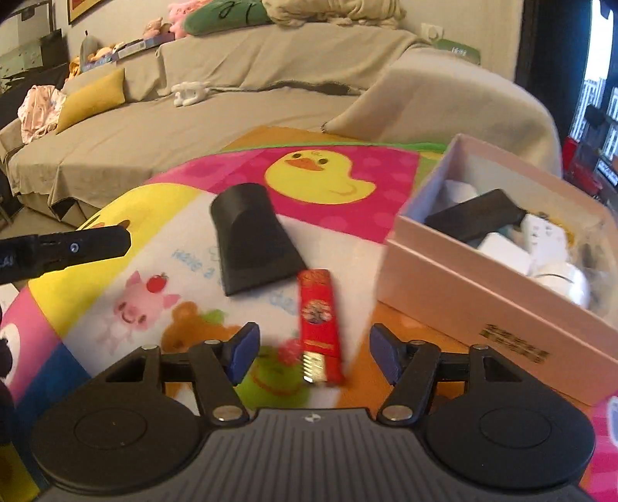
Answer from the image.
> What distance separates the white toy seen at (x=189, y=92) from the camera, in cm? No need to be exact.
80
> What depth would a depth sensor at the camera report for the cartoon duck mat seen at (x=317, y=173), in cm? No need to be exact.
30
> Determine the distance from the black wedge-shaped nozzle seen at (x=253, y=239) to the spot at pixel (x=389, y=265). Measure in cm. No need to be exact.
9
